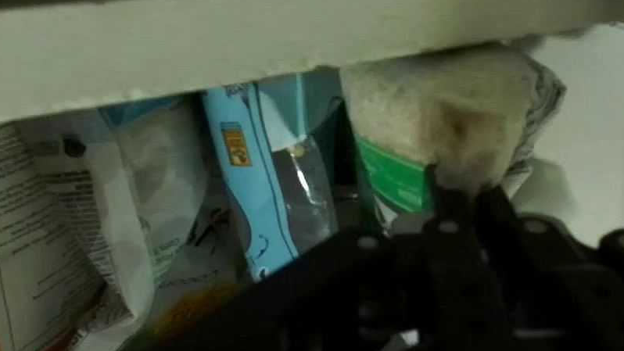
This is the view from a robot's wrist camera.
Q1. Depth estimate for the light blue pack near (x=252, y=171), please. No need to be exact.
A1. 24 cm

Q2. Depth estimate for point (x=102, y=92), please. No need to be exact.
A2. 12 cm

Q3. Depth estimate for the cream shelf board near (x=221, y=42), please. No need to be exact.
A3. 13 cm

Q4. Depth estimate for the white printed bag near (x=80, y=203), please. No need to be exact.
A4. 24 cm

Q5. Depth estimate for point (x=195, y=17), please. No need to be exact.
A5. 13 cm

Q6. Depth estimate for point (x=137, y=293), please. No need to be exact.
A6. 25 cm

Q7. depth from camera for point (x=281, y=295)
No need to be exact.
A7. 10 cm

